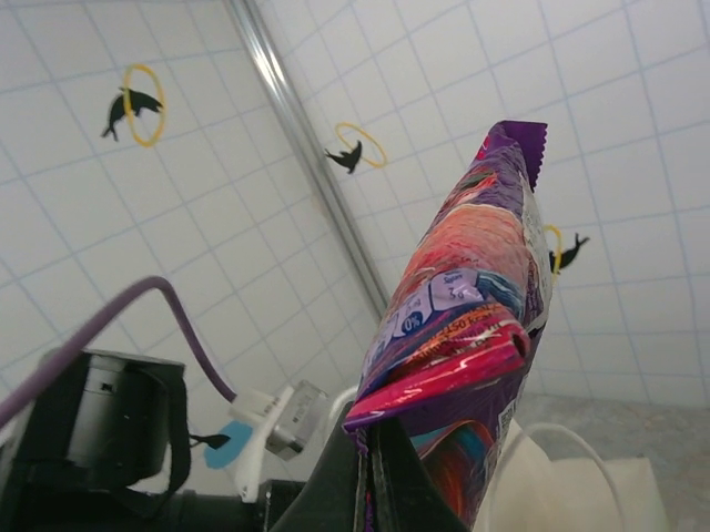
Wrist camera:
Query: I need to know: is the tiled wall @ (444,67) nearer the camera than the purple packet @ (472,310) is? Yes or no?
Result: No
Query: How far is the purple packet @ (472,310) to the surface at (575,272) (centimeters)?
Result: roughly 60.7 cm
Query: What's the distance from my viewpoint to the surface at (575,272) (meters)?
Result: It's roughly 0.609 m from the lens.
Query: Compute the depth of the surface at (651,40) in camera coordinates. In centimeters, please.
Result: 44.3 cm, roughly.
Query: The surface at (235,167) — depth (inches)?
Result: Somewhere near 26.8 in.
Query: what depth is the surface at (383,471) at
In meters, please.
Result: 0.064 m from the camera.
